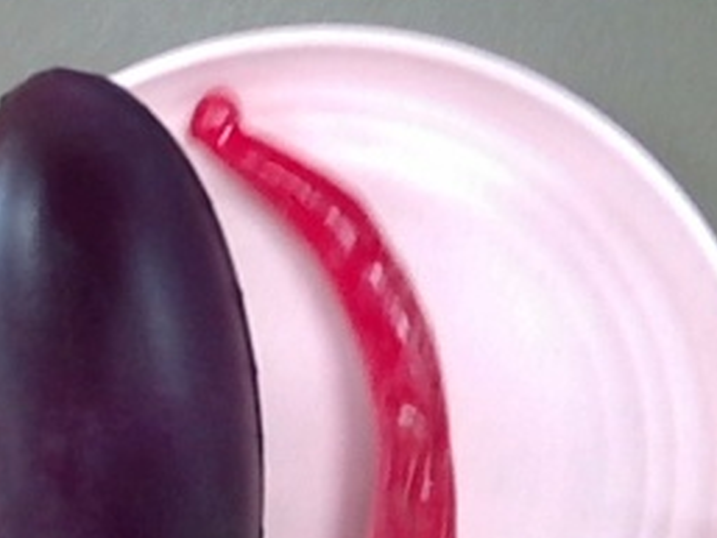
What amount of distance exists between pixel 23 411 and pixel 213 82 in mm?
108

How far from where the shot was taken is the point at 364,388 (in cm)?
24.7

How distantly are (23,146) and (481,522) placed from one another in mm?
167

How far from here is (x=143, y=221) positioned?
0.399 ft

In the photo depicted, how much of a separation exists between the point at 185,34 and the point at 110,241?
0.410ft

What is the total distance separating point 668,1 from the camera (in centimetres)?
25.8

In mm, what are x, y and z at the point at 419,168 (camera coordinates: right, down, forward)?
(12, -22, 240)

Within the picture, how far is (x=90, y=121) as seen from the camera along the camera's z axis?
123 mm

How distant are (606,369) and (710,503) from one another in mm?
36

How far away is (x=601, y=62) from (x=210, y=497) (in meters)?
0.164

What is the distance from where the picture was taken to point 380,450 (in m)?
0.246

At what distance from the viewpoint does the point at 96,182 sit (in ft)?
0.394

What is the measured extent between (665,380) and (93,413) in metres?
0.164

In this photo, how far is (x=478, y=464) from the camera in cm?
25.5

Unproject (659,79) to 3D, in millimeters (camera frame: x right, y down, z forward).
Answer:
(67, -43, 260)

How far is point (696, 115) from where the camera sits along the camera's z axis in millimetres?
263

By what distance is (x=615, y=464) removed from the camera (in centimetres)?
25.8

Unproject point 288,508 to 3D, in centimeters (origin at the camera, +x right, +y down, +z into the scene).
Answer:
(-1.7, 5.4, 24.7)
